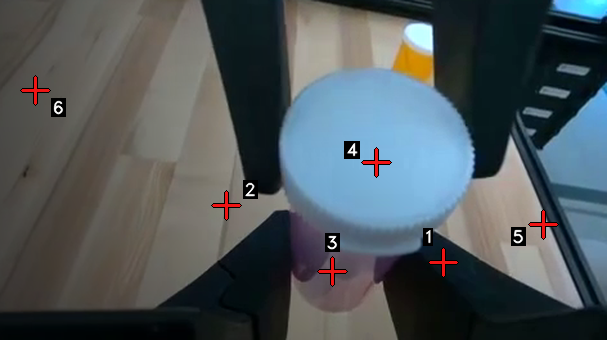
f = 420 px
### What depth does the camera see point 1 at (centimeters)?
Point 1 sits about 7.5 centimetres away.

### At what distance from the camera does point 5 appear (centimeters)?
36.3 centimetres, roughly.

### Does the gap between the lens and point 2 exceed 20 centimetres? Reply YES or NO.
YES

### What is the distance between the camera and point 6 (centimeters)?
It's roughly 34.5 centimetres from the lens.

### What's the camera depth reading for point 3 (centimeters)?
I'd say 8.2 centimetres.

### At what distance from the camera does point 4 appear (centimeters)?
That's 5.5 centimetres.

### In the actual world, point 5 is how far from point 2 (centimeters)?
They're about 27.0 centimetres apart.

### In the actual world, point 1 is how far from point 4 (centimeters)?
It's about 3.0 centimetres.

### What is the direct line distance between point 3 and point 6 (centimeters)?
Just about 36.3 centimetres.

